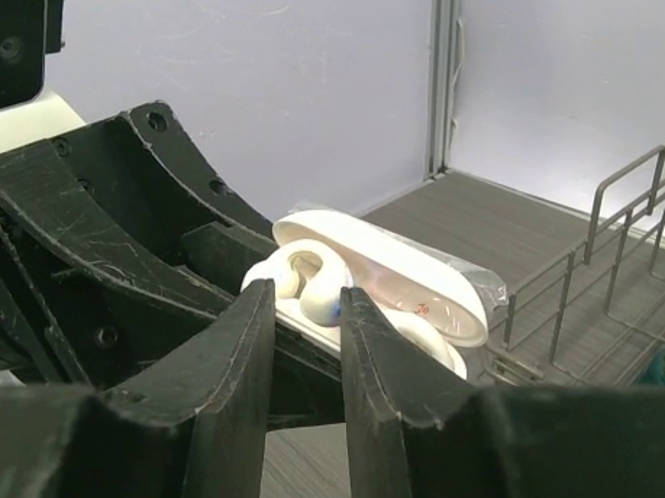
The Euclidean distance from the open white case @ (x=387, y=259) to pixel (x=536, y=87) measures 76 cm.
The Euclidean distance from the earbud @ (x=309, y=284) to pixel (x=601, y=326) measures 55 cm.
The Euclidean distance from pixel (x=78, y=158) to pixel (x=533, y=298) measures 56 cm.
The Euclidean distance from pixel (x=473, y=214) to pixel (x=307, y=311) measures 71 cm.
As for the earbud @ (x=309, y=284) and pixel (x=473, y=214), the farther away is pixel (x=473, y=214).
From where the picture was taken, the open white case @ (x=387, y=259) is about 15 cm away.
